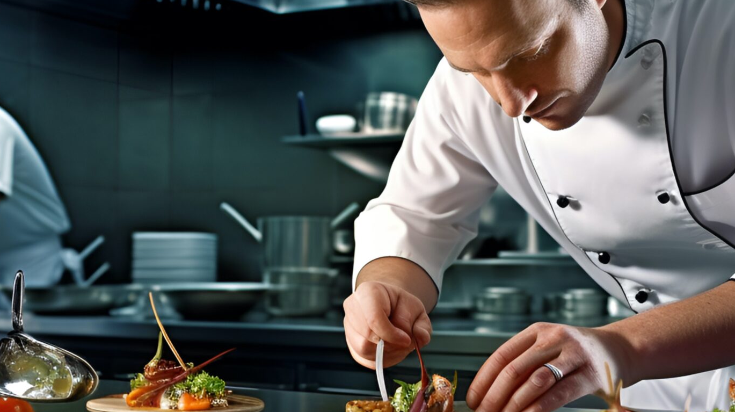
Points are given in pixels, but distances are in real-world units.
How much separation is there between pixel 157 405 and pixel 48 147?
3.94 metres

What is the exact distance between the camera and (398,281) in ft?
5.86

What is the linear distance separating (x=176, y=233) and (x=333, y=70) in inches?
42.0

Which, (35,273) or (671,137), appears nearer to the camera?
(671,137)

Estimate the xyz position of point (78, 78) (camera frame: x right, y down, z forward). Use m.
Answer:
(-1.44, -0.63, 5.35)

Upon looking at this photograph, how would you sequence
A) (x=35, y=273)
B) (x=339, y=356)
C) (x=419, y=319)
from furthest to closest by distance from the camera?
(x=35, y=273) → (x=339, y=356) → (x=419, y=319)

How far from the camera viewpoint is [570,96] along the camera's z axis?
4.71ft

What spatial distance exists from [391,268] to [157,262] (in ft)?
10.1

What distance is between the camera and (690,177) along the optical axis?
5.51 feet

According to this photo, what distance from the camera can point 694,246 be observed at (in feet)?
5.68

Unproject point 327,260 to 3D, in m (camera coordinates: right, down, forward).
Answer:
(-0.16, 0.22, 4.24)

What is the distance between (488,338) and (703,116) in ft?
4.41

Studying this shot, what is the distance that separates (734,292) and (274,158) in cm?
368

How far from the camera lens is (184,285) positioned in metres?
3.63

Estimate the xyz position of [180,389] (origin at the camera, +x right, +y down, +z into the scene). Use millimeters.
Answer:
(-277, 273, 1559)

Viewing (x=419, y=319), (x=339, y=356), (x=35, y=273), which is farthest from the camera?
(x=35, y=273)

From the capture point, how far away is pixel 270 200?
4.88 metres

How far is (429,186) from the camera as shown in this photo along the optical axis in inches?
77.2

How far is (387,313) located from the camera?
1.56 meters

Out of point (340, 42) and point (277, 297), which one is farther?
point (340, 42)

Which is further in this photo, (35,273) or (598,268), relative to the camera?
(35,273)

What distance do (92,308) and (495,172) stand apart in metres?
2.18

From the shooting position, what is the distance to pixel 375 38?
181 inches
